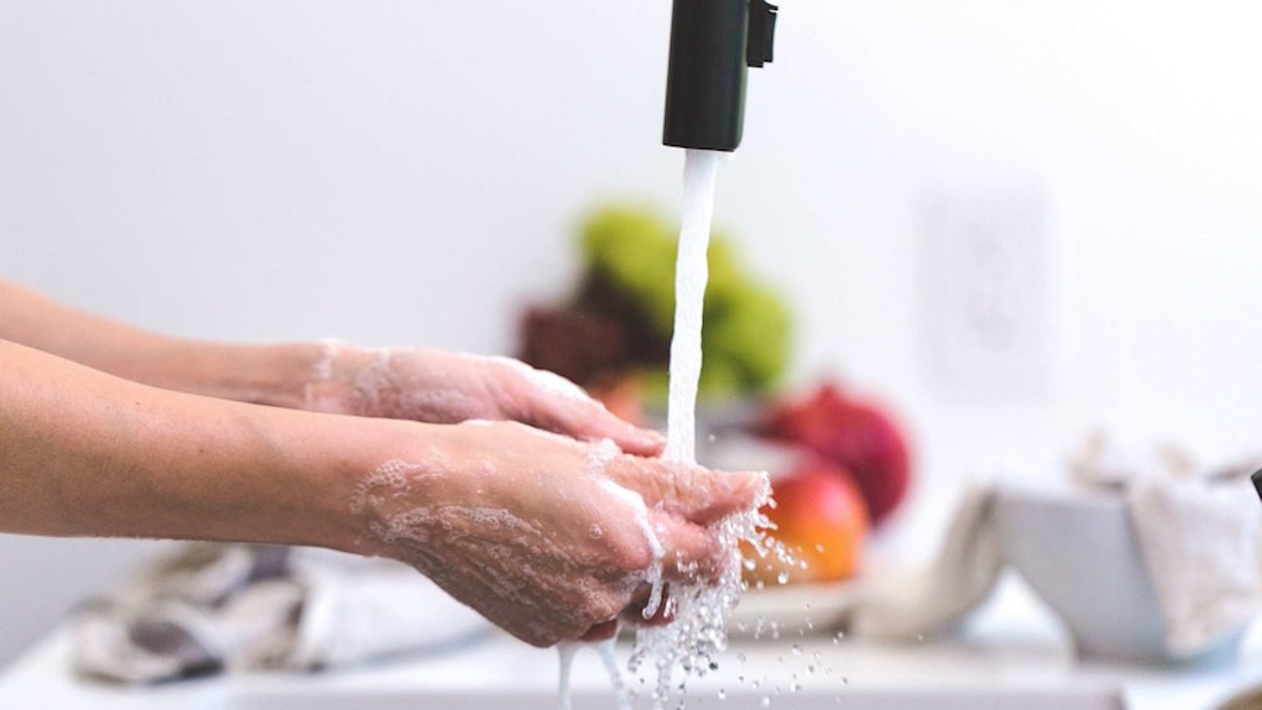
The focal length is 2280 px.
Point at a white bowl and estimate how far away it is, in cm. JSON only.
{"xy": [1091, 574], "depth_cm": 106.8}
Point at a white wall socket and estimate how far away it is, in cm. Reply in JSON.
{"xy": [986, 293], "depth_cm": 136.9}
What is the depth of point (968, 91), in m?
1.368
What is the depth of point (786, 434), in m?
1.282
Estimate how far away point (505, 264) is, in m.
1.359
